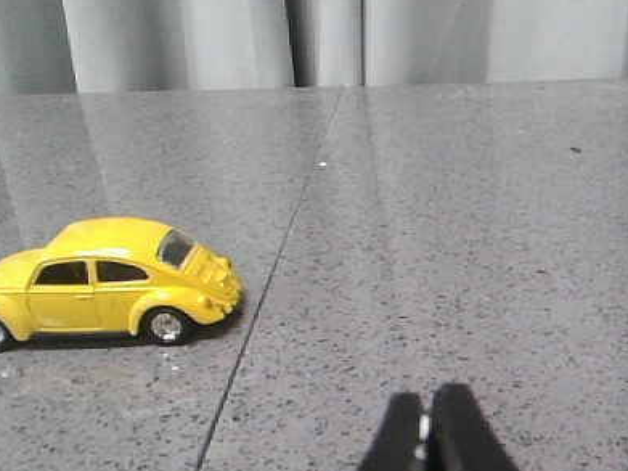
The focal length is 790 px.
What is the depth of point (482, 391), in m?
0.276
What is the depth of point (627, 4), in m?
0.663
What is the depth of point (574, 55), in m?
0.691
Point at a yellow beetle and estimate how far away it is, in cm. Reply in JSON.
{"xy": [113, 275], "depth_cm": 30.5}
